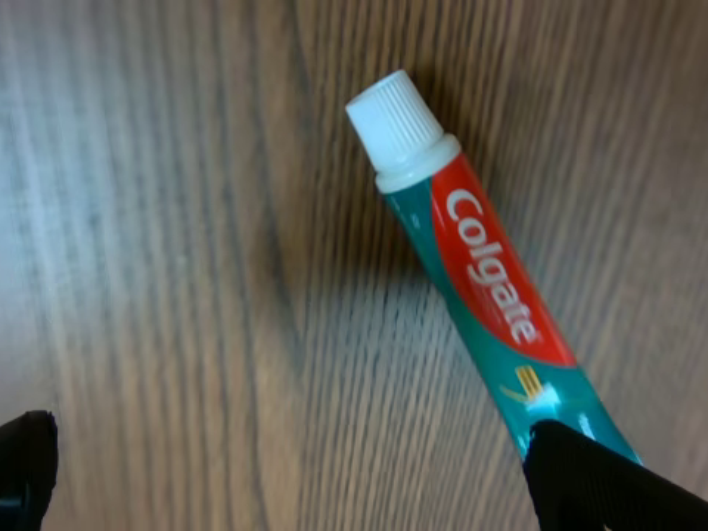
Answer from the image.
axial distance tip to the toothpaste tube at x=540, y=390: 32 millimetres
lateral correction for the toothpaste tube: 68 millimetres to the right
